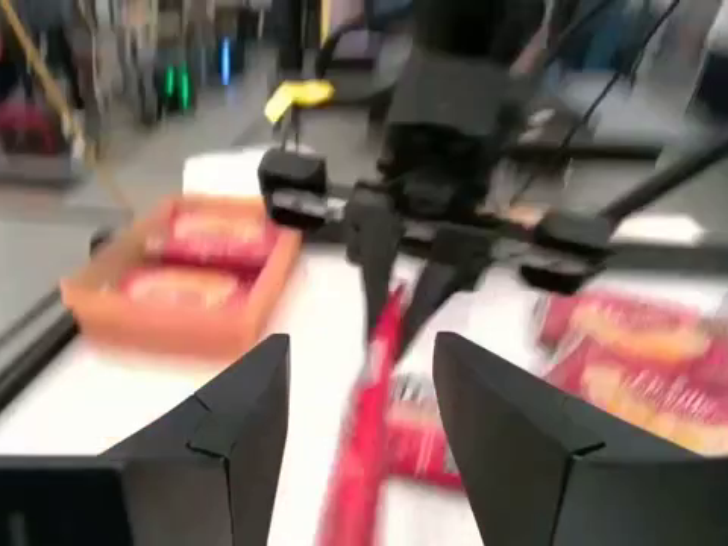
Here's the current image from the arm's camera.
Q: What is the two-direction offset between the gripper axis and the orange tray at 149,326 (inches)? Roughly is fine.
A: left 7 in, down 6 in
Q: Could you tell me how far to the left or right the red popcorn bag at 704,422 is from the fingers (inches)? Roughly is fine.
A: right 11 in
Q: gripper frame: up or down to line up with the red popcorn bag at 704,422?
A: down
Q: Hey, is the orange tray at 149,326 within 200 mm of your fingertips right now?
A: no
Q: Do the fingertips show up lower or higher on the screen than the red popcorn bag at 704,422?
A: higher
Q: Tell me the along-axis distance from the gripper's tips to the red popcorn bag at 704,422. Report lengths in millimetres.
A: ~210 mm
